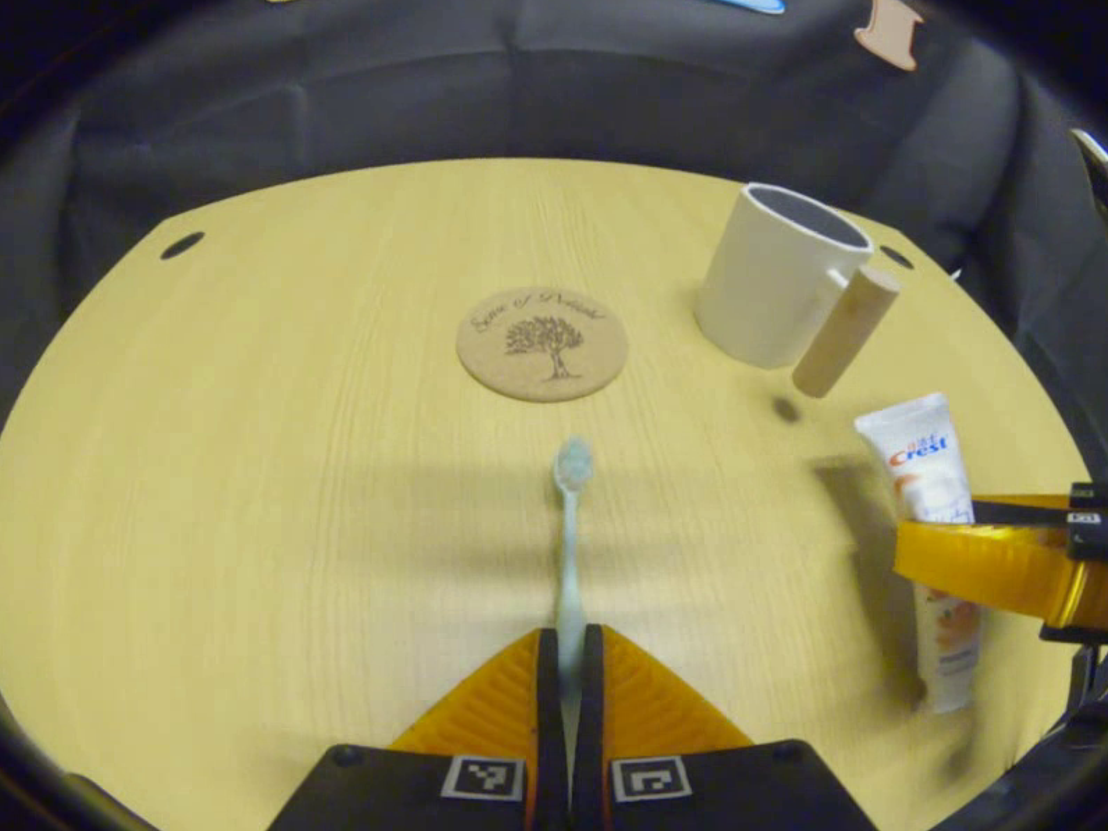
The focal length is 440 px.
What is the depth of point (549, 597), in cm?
16.6
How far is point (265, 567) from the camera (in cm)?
15.5
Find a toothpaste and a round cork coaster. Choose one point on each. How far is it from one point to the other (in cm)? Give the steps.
Toothpaste: at (908, 432), depth ≈ 15.5 cm
Round cork coaster: at (543, 337), depth ≈ 24.1 cm
Offset across the image ≈ 17.6 cm
Depth offset = 24.1 − 15.5 = 8.6 cm
Straight-line distance = √(offset across the image² + depth offset²) = √(17.6² + 8.6²) = 19.6 cm
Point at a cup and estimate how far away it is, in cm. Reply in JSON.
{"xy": [789, 254], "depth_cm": 19.1}
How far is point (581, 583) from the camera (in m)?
0.170
